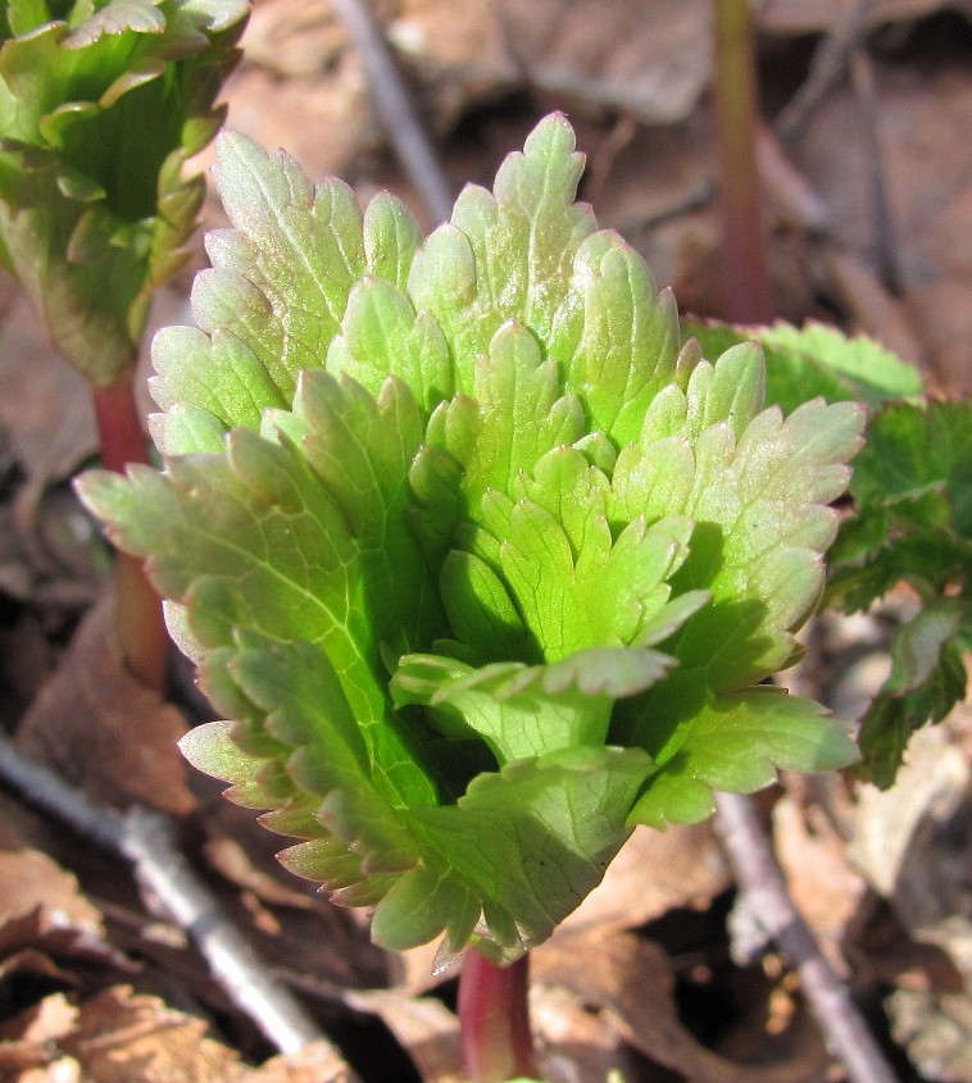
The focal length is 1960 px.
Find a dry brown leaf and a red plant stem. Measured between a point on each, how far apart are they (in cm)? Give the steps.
Dry brown leaf: at (107, 724), depth ≈ 14.8 cm
Red plant stem: at (130, 569), depth ≈ 14.2 cm
Difference across the image ≈ 1.2 cm
Depth difference = 14.8 - 14.2 = 0.6 cm
Distance = √(difference across the image² + depth difference²) = √(1.2² + 0.6²) = 1.3 cm
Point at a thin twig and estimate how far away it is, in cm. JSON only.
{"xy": [876, 169], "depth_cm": 20.7}
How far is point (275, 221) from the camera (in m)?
0.107
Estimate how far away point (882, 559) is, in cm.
12.5
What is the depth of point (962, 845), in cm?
15.6
